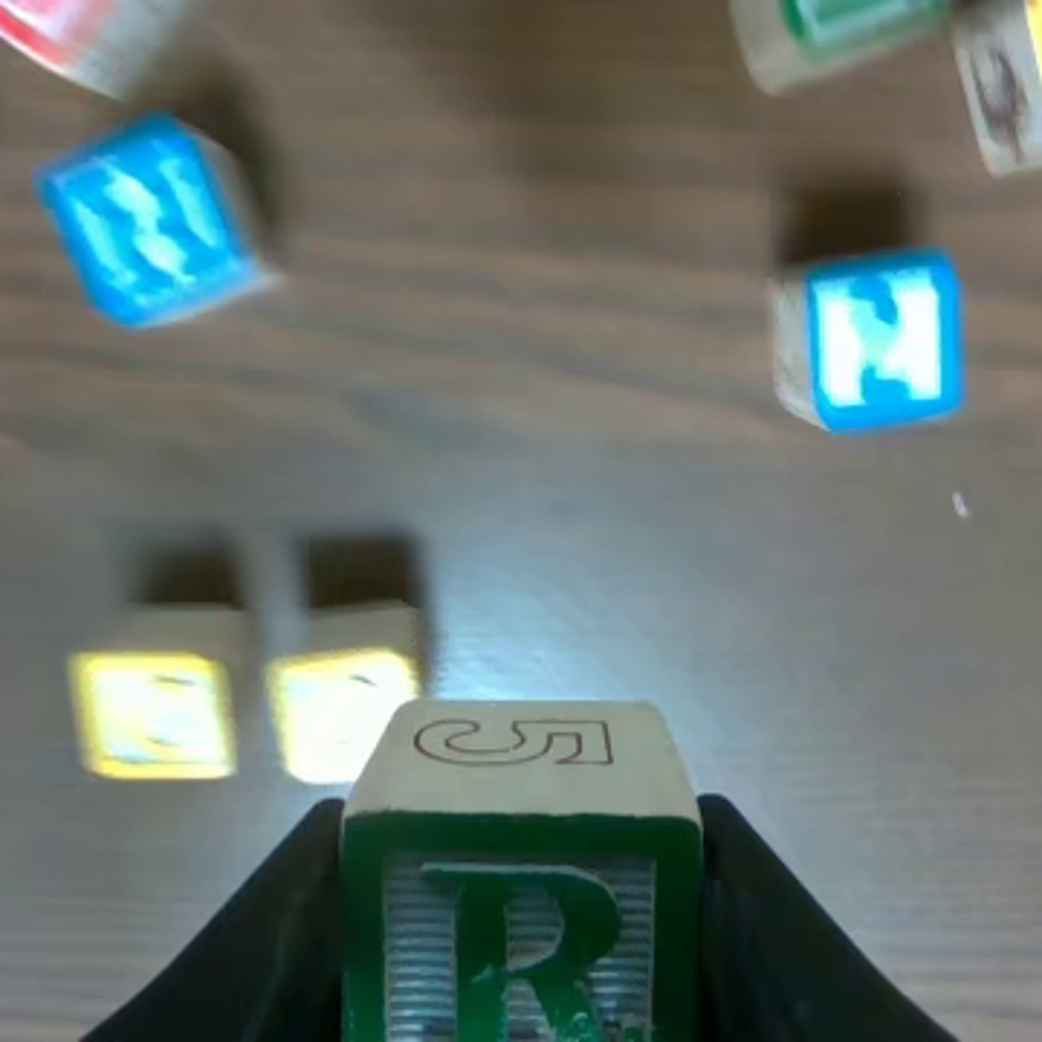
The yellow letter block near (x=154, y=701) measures 0.03 m across.
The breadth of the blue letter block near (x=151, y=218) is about 0.03 m.
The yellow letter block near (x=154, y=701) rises 0.03 m from the table.
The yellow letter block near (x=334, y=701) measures 0.03 m across.
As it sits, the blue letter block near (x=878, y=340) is 0.03 m tall.
